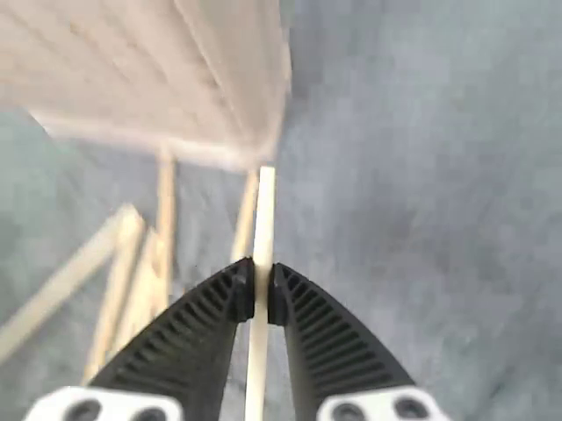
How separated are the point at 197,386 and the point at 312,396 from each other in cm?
2.4

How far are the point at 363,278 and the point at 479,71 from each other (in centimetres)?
12.4

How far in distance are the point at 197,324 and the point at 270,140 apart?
0.133 metres

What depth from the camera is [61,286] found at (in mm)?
213

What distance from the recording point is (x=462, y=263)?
0.202 metres

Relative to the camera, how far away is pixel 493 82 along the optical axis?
0.207 m

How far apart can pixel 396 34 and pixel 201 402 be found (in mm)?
202

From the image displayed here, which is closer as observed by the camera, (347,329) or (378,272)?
(347,329)

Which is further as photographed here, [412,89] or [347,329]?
[412,89]

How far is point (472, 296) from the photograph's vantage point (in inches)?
7.88

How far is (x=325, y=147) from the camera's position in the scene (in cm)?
21.1

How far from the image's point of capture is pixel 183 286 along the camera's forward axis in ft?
0.687

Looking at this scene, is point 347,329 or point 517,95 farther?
point 517,95

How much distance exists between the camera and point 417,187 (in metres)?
0.206

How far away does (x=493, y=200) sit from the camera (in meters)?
0.203

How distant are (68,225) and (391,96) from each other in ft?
0.615

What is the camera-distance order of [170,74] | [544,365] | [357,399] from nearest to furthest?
1. [357,399]
2. [170,74]
3. [544,365]

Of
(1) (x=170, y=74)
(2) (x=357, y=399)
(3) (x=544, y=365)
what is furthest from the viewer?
(3) (x=544, y=365)

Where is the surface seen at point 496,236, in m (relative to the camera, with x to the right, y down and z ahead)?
(0.105, 0.013, 0.202)

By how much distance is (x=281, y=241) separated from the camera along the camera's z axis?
208 mm

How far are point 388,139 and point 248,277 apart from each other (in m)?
0.128

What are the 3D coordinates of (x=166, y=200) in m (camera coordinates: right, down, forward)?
(-0.066, -0.006, 0.212)

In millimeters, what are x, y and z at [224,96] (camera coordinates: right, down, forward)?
(-24, -42, 146)
